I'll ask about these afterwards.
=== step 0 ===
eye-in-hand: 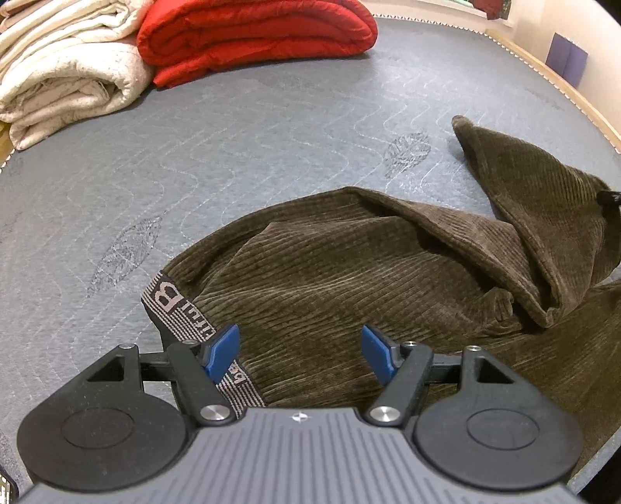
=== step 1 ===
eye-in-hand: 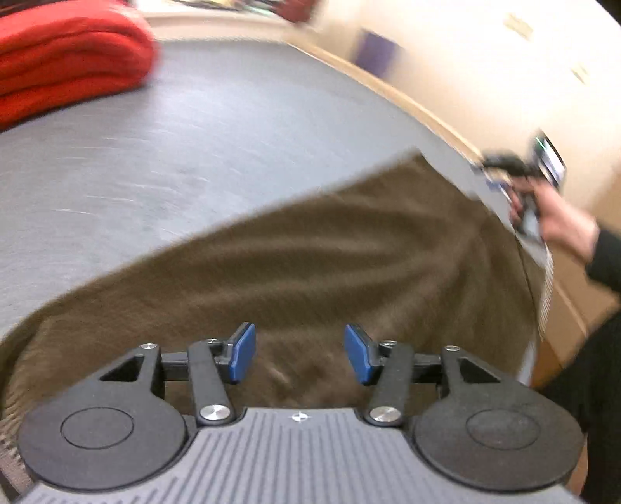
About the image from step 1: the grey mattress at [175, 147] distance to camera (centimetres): 40.5
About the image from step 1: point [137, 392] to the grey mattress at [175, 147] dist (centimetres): 44.0
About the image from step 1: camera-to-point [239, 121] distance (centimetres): 51.6
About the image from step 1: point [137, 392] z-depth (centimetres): 6.1
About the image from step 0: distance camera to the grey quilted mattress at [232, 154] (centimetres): 39.3
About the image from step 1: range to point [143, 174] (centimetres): 34.6
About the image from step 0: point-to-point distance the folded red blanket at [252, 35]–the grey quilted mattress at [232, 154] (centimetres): 35.0
